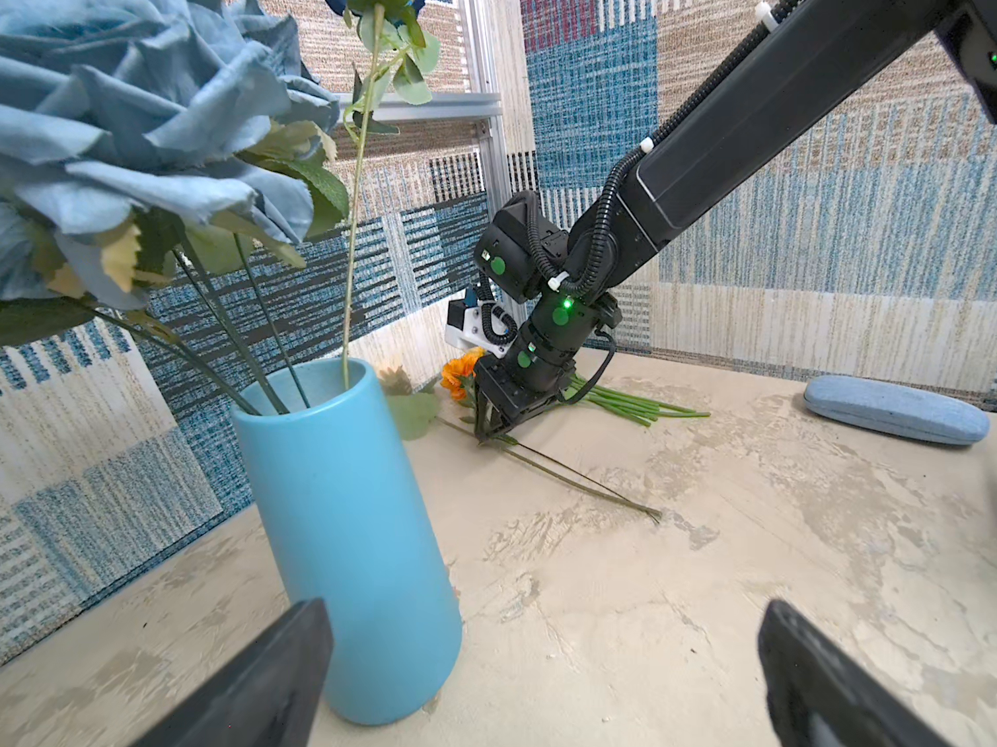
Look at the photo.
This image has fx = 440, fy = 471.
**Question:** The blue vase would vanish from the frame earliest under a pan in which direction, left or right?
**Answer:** Right

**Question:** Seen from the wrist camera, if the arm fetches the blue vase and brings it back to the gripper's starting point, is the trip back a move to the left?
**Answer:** No

